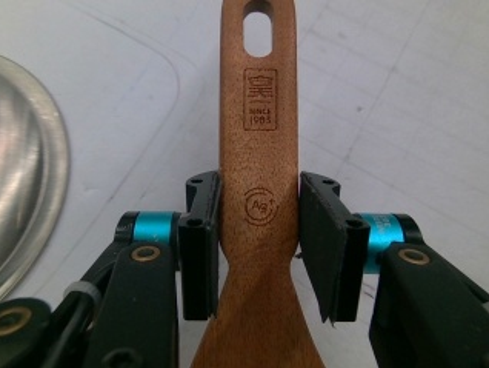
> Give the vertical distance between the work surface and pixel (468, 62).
0.000 m.
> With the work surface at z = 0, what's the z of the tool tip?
0.028 m.
